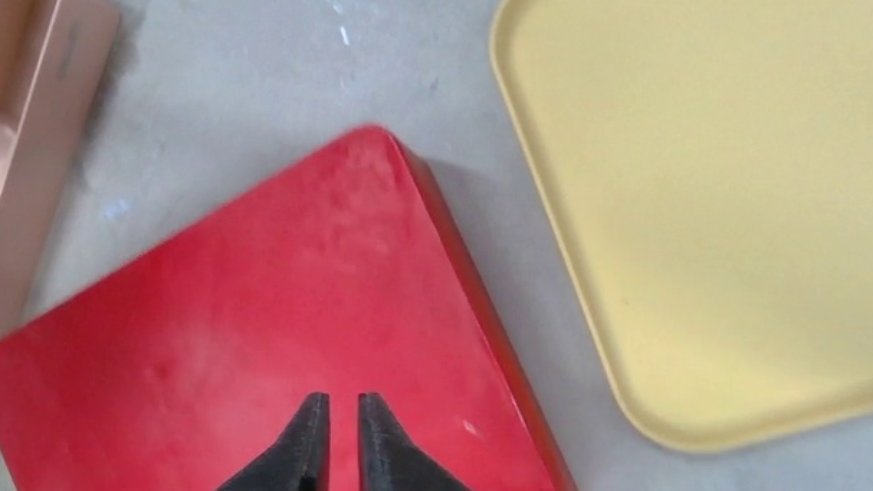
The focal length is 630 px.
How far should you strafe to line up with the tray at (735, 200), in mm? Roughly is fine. right: 164
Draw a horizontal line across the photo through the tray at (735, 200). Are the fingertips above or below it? below
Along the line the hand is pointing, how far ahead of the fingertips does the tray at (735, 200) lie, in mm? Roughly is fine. 127
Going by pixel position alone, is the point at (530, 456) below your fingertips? yes
